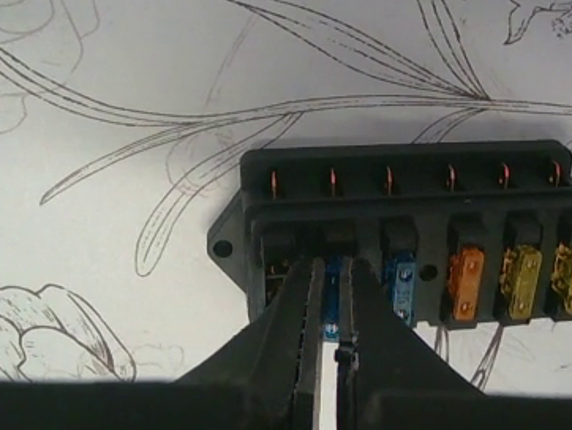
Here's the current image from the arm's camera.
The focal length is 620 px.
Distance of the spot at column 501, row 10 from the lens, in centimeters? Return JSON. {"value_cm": 16.0}
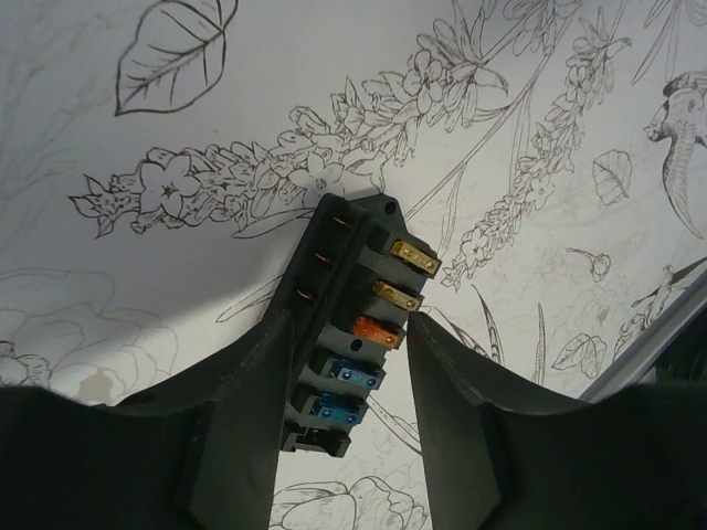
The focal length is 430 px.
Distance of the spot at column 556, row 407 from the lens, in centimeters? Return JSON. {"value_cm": 6.5}
